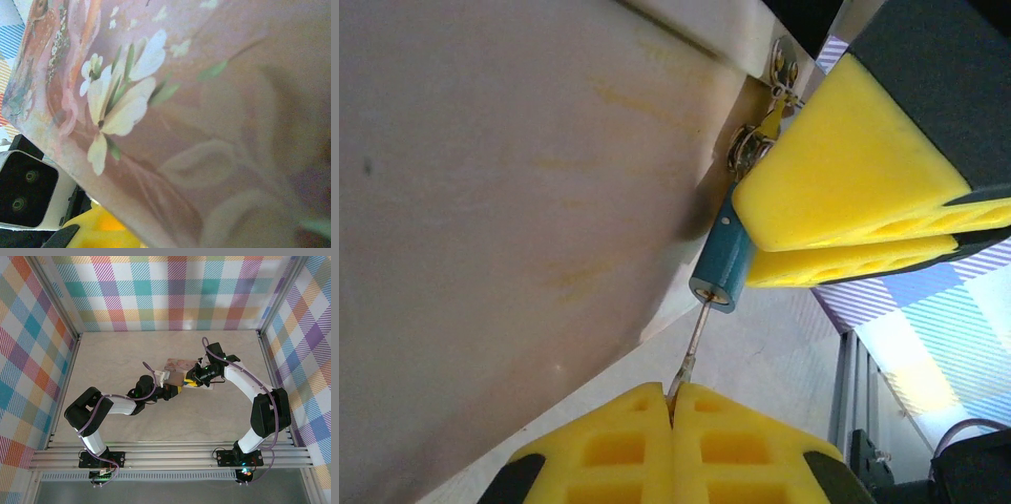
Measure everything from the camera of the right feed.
the small blue padlock at column 720, row 260 depth (from camera): 8.9 cm
viewer distance to the spot at column 889, row 212: 7.5 cm
the spot at column 986, row 329 distance from viewpoint: 57.0 cm
